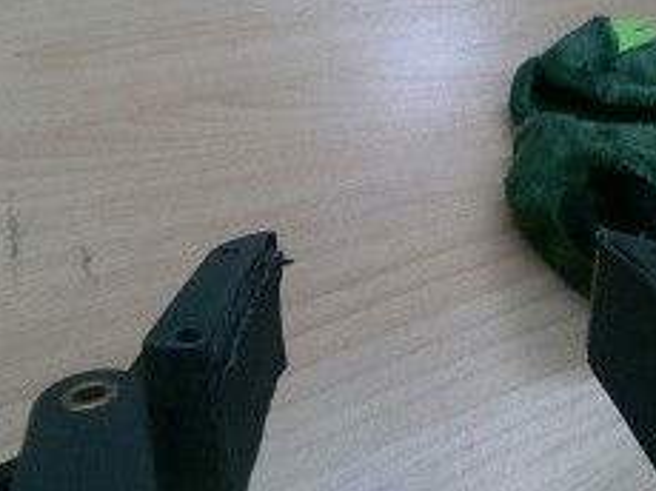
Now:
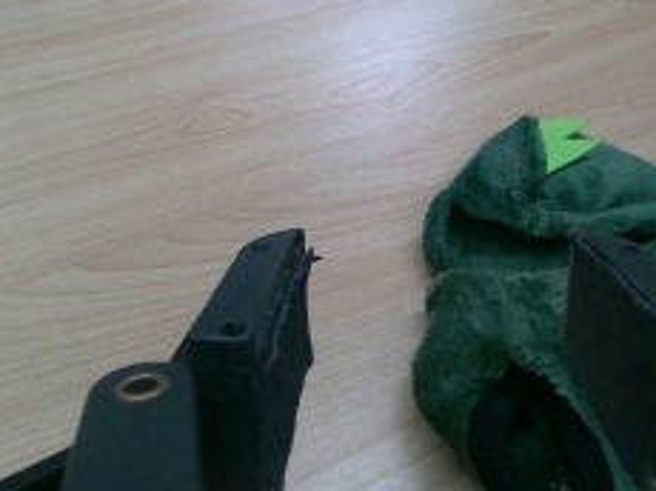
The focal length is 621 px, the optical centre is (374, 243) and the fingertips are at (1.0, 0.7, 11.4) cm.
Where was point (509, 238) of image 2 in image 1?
[583, 106]
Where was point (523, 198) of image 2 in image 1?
[598, 70]
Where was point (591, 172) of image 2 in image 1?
out of view
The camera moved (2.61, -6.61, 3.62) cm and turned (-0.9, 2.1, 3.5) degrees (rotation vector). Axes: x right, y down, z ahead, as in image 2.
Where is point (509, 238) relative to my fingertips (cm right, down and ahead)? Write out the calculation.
Same point in image 1: (583, 106)
Lens distortion: small
Corrected for the turn = (583, 106) rotated by (0.9, -2.1, -3.5) degrees = (550, 86)
Shift in y = 86 − 238 = -152 px
Pixels from centre = 86 − 243 = -157 px
Depth = (focal length × move down − pixels from centre × move ahead) / shift = (621 × (-6.61) − (-157) × 3.62) / (-152) = (-4104.81 − (-568.34)) / (-152) = -3536.47 / (-152) = 23.3 cm
Right of the camera = (x − centre x) × depth / focal length = (509 − 374) × 23.3 / 621 = 5.1 cm
Down from the camera = (y − centre y) × depth / focal length = (238 − 243) × 23.3 / 621 = -0.2 cm
Offset = (right, down, depth) − fingertips = (5.1, -0.2, 23.3) − (1.0, 0.7, 11.4) = (4.1, -0.9, 11.9) cm
Between the fingers? no
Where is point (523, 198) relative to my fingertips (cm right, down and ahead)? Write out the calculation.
Same point in image 1: (598, 70)
Lens distortion: small
Corrected for the turn = (598, 70) rotated by (0.9, -2.1, -3.5) degrees = (562, 49)
Shift in y = 49 − 198 = -149 px
Pixels from centre = 49 − 243 = -194 px
Depth = (focal length × move down − pixels from centre × move ahead) / shift = (621 × (-6.61) − (-194) × 3.62) / (-149) = (-4104.81 − (-702.28)) / (-149) = -3402.53 / (-149) = 22.8 cm
Right of the camera = (x − centre x) × depth / focal length = (523 − 374) × 22.8 / 621 = 5.5 cm
Down from the camera = (y − centre y) × depth / focal length = (198 − 243) × 22.8 / 621 = -1.7 cm
Offset = (right, down, depth) − fingertips = (5.5, -1.7, 22.8) − (1.0, 0.7, 11.4) = (4.5, -2.4, 11.4) cm
Between the fingers? no
